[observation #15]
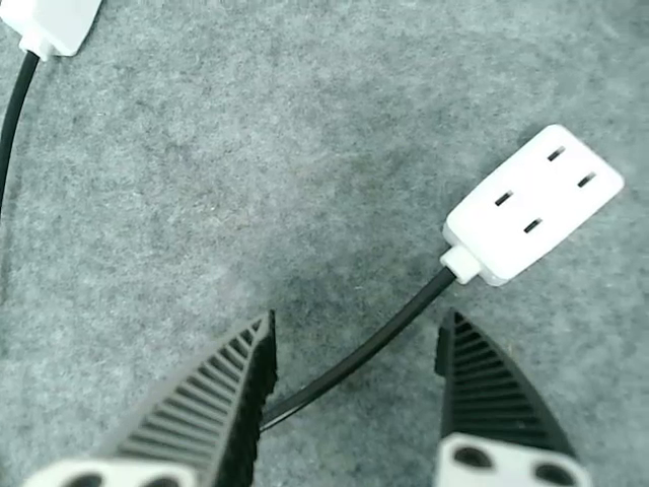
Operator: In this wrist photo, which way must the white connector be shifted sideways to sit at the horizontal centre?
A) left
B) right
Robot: A
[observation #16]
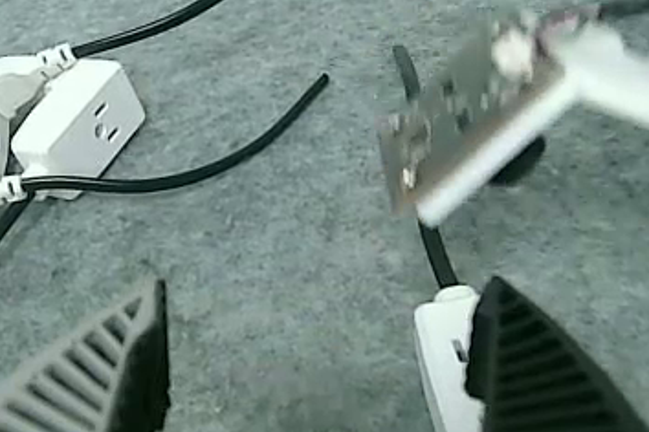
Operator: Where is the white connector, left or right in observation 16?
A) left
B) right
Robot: A
